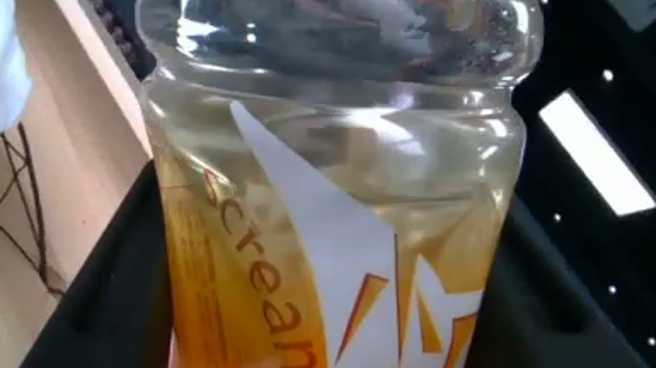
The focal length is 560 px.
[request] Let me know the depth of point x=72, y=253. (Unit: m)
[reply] ~0.593m
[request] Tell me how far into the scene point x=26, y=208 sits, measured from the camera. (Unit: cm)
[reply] ~56.6cm
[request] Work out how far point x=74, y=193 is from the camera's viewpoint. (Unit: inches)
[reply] ~23.9in
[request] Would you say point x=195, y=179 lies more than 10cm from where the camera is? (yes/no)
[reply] no
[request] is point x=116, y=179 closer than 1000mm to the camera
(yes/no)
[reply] yes
